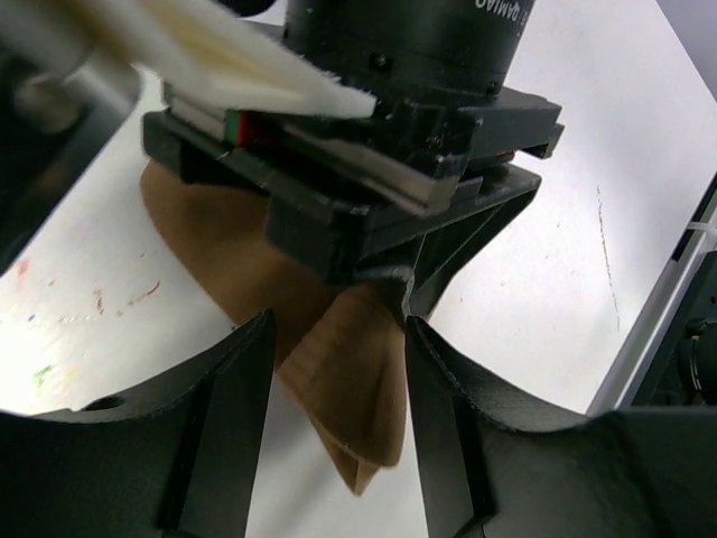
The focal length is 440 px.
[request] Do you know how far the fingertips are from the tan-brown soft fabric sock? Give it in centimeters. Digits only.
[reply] 1.8
